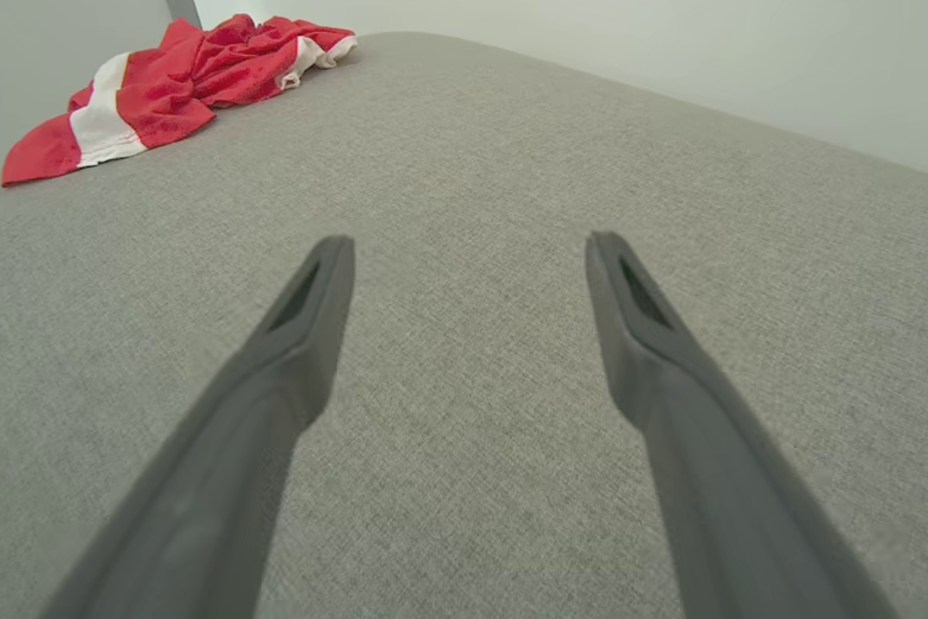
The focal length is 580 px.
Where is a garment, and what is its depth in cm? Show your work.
Position in the image: (233, 64)
Endpoints: (5, 159), (305, 21)
Span in pixels = sqrt((305 - 5)**2 + (159 - 21)**2) = 330 px
True span ~ 24.3 cm
Distance from the camera = focal length * true span / span in pixels = 580 * 24.3 / 330 = 42.7 cm
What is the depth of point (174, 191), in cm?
34.0
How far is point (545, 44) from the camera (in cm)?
67.0
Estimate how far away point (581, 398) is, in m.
0.204
